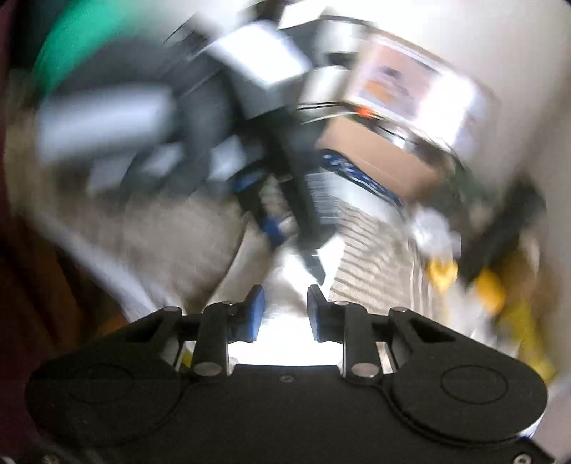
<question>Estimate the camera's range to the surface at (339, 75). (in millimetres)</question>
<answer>547 millimeters</answer>
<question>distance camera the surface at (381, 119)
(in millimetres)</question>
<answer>514 millimeters</answer>
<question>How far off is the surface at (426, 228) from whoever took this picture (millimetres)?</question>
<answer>383 millimeters</answer>
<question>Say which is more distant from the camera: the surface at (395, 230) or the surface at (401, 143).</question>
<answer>the surface at (401, 143)</answer>
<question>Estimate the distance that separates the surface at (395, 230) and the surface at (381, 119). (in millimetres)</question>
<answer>270 millimeters</answer>
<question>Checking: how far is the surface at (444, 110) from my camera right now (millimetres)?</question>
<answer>515 millimeters</answer>
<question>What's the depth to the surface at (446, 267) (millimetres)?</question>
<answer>333 millimeters</answer>
